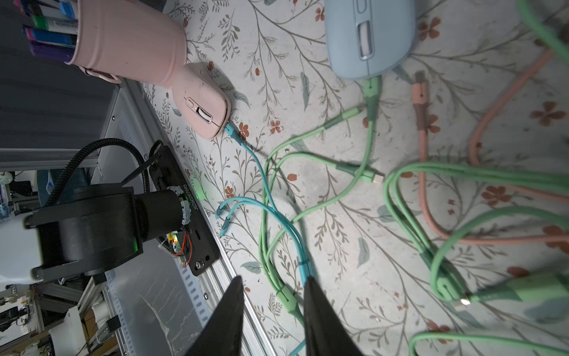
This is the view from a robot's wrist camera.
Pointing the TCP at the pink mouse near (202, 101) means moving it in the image up.
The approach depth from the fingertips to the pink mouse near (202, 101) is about 18 centimeters.
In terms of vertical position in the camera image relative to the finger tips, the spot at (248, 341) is further down.
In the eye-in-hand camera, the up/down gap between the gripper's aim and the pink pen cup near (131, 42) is 11 centimeters up.
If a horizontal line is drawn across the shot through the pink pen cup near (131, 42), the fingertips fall below it.
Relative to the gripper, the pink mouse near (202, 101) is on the left.
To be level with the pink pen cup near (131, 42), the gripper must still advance 21 centimeters.
